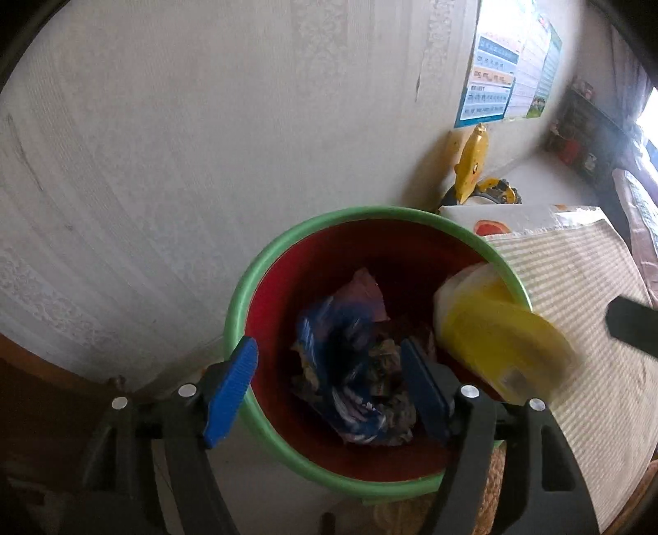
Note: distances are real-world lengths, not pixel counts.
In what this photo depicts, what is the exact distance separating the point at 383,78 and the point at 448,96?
0.766 ft

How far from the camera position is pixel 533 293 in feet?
0.685

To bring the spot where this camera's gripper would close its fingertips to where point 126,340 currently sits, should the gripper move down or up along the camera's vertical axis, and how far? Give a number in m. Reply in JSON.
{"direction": "down", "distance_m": 0.088}

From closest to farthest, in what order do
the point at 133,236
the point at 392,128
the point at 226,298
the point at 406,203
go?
the point at 133,236 → the point at 392,128 → the point at 226,298 → the point at 406,203

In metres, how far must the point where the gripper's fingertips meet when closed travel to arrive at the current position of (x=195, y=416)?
0.081

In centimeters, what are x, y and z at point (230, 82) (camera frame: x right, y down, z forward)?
(-11.3, -22.1, 20.7)

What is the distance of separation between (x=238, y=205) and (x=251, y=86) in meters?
0.177

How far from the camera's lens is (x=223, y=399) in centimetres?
7.3

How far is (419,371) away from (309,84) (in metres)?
0.348

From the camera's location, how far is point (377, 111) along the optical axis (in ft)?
1.191

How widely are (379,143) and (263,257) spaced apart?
36.7cm

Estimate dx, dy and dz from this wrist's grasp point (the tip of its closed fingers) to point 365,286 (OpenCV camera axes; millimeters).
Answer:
(38, -25, 131)

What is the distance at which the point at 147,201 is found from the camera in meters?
0.247

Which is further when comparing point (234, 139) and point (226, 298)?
point (226, 298)

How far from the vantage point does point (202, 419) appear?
6.2cm

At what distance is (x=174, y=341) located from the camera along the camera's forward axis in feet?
1.507

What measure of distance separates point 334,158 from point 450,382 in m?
0.402

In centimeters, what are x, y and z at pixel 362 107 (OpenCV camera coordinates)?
(5.2, -27.6, 34.0)

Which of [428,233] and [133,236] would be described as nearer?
[428,233]

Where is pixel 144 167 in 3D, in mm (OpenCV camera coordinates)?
(-216, -128, 214)

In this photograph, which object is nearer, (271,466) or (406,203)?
(271,466)

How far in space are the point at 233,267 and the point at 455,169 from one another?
1.999 feet

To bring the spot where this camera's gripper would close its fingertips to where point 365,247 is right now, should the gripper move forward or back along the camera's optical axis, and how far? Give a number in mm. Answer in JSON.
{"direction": "forward", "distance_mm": 125}

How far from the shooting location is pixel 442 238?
22.1 cm

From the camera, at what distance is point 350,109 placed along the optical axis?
1.091 feet

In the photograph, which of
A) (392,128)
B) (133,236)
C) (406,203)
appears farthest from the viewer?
(406,203)

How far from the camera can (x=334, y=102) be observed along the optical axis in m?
0.309
